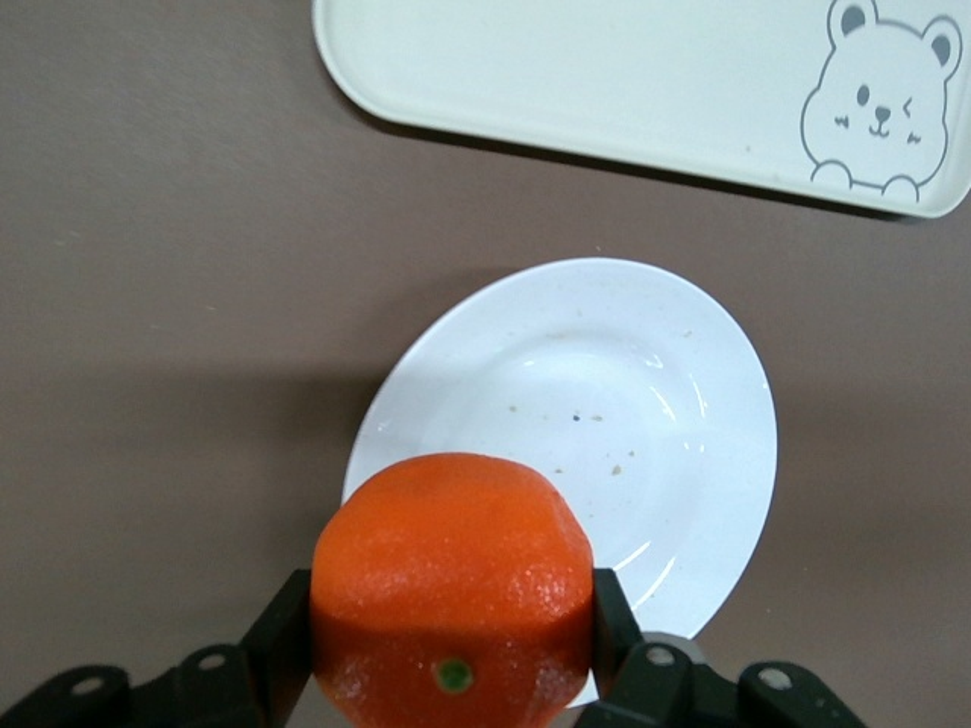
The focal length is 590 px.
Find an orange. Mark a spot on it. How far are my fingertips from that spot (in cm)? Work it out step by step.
Where the fingertips would meet: pixel (453, 592), depth ≈ 16.4 cm
Orange: pixel (452, 569), depth ≈ 13.1 cm
Forward = object depth - fingertip depth = 13.1 - 16.4 = -3.3 cm
Right of the fingertips ≈ 0.2 cm
Down from the fingertips ≈ -1.8 cm
Distance = sqrt(forward^2 + right^2 + down^2) = sqrt((-3.3)^2 + 0.2^2 + (-1.8)^2) = 3.8 cm
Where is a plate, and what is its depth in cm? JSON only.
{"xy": [601, 372], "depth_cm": 29.5}
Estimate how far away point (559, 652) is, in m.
0.13
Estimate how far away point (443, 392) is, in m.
0.26
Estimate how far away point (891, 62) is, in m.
0.33
